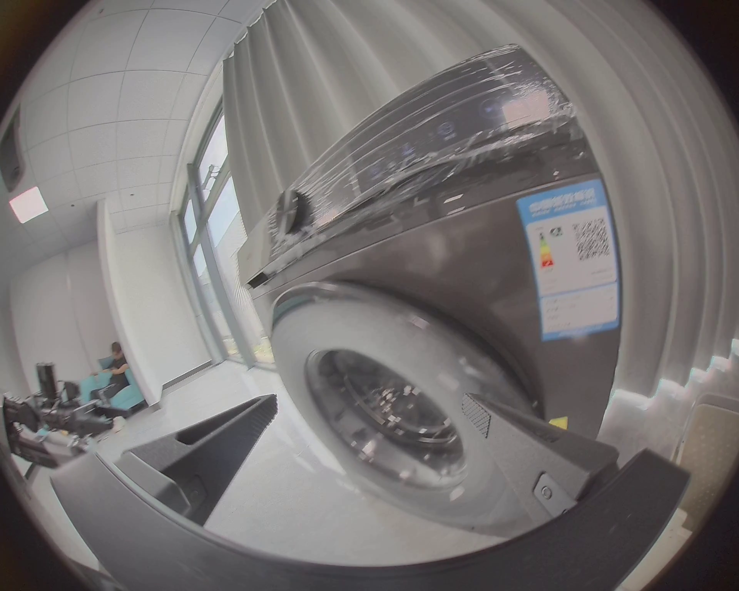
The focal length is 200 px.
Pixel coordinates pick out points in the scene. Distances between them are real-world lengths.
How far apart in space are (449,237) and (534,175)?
3.04 inches

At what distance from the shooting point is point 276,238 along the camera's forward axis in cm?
27.6

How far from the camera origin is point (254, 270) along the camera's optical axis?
1.147ft

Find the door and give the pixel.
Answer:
(385, 416)

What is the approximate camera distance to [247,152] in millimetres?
823

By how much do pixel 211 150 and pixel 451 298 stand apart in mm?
2750

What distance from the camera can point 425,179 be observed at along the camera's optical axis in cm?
13.6

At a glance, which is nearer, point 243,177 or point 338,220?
point 338,220

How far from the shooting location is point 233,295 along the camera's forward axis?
2.06 metres

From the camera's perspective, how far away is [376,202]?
0.542 feet

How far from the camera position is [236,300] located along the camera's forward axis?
80.84 inches

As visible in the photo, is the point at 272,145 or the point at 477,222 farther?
the point at 272,145

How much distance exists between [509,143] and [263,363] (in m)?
2.71

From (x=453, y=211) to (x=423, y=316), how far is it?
0.309ft

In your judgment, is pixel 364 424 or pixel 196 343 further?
pixel 196 343

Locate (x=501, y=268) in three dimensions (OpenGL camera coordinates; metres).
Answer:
(0.098, 0.020, -0.132)

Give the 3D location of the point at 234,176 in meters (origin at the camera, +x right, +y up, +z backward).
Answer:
(-0.813, 0.717, -0.953)

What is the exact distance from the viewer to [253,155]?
2.694ft
